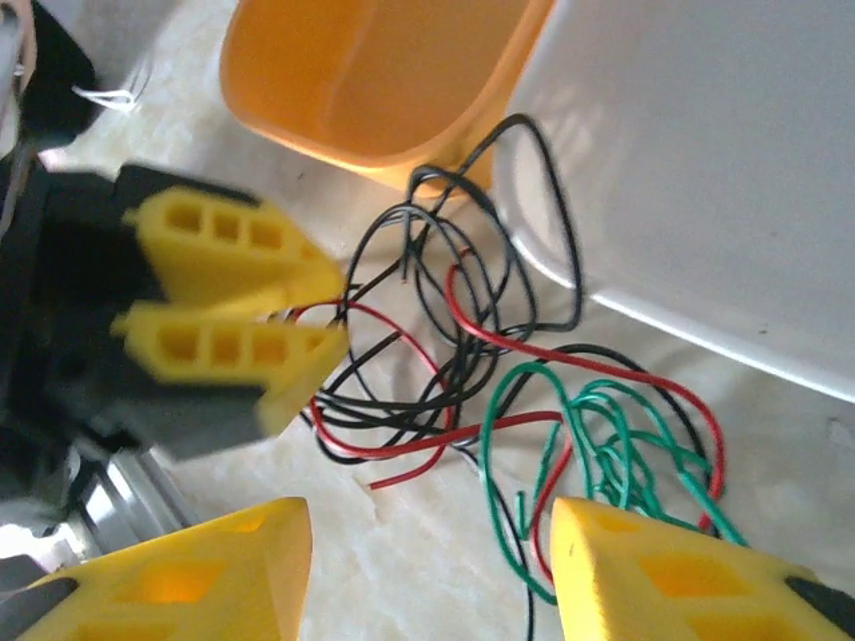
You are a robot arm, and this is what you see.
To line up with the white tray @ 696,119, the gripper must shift right.
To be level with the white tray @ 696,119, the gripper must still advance 15.2 cm.
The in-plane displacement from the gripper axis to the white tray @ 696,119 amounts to 10.7 cm right and 5.6 cm up.
